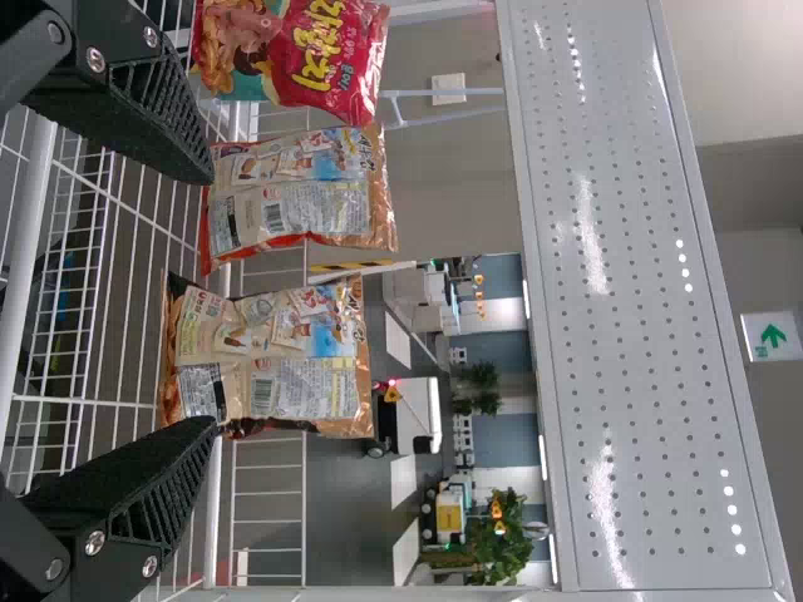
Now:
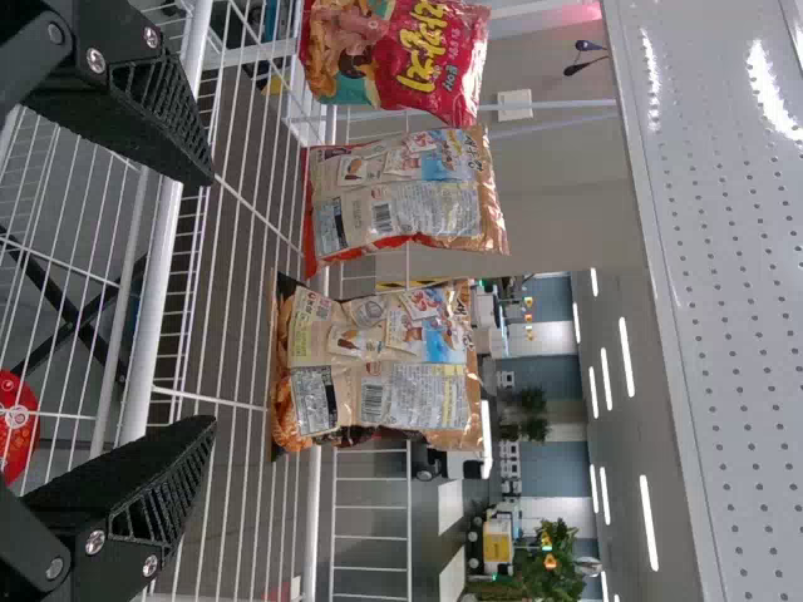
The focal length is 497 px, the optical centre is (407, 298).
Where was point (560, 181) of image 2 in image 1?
[495, 164]
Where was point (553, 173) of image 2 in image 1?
[488, 157]
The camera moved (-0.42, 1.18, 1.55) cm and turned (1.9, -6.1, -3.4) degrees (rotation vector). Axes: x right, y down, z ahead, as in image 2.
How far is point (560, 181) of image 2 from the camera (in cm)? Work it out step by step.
Same point in image 1: (495, 164)
Lens distortion: small
With the camera's turn undone = (495, 164) rotated by (-1.9, 6.1, 3.4) degrees = (557, 185)
Disparity in y = 185 - 181 = 4 px, too small to triangulate
Estimated depth ~ 161.5 cm
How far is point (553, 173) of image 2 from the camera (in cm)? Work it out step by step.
Same point in image 1: (488, 157)
Lens distortion: small
With the camera's turn undone = (488, 157) rotated by (-1.9, 6.1, 3.4) degrees = (550, 178)
Disparity in y = 178 - 173 = 5 px, too small to triangulate
Estimated depth ~ 162.8 cm
